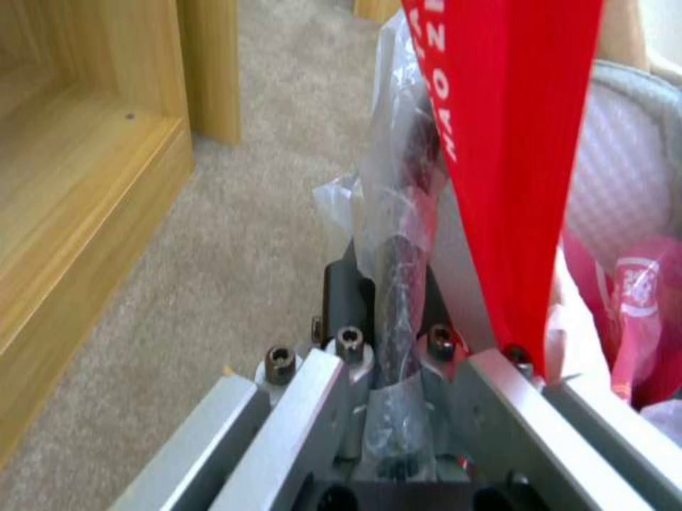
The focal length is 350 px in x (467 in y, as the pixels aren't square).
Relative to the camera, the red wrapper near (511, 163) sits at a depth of 0.078 m.
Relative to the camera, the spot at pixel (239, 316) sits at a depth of 0.461 m.
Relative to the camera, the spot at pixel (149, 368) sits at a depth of 0.404 m.
